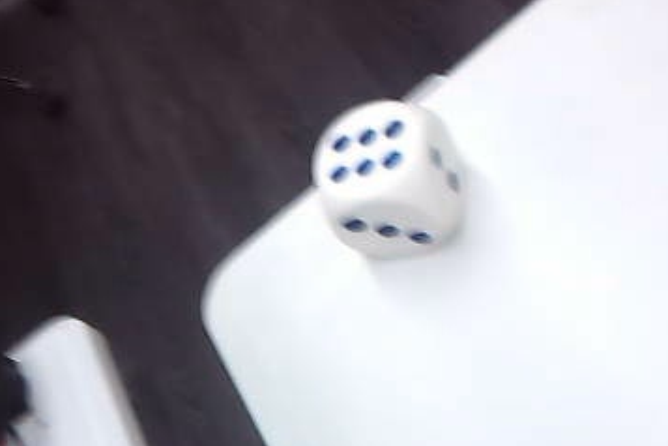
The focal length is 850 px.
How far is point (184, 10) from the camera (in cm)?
219.3
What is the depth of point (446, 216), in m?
0.588
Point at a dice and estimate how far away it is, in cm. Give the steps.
Pixel: (386, 162)
Endpoints: (364, 106), (413, 253)
Size in pixels = √((413 - 364)² + (253 - 106)²) = 155 px
Physical size ≈ 10.9 cm
Depth = focal length × physical size / size in pixels = 850 × 10.9 / 155 = 59.8 cm
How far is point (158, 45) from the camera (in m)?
2.181
